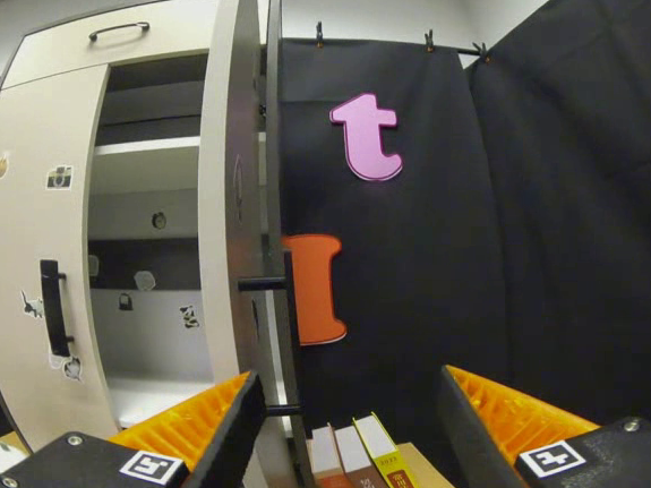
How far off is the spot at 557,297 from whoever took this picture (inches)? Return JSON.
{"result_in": 30.3}
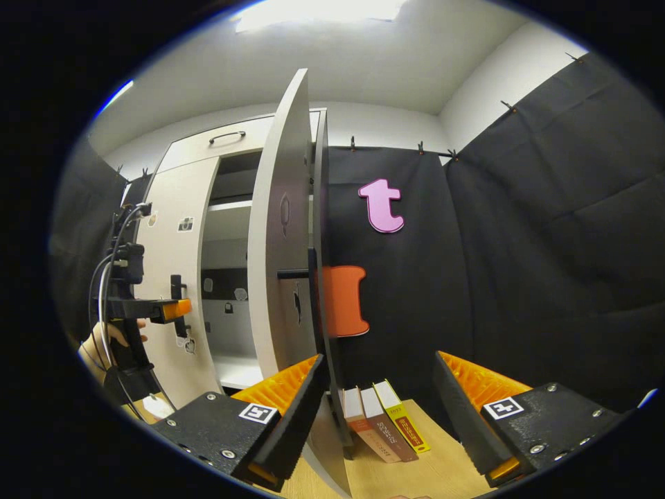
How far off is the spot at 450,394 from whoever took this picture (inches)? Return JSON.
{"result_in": 3.3}
